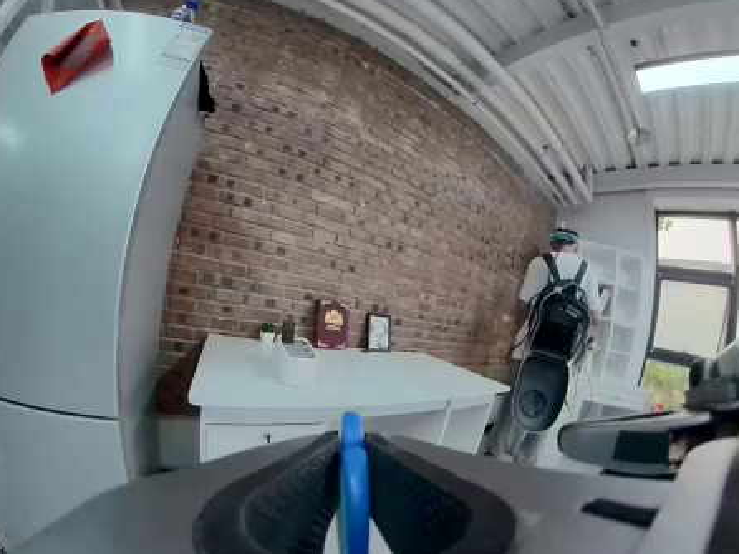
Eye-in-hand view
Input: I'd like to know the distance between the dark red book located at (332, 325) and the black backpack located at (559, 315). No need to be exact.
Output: Around 54 inches
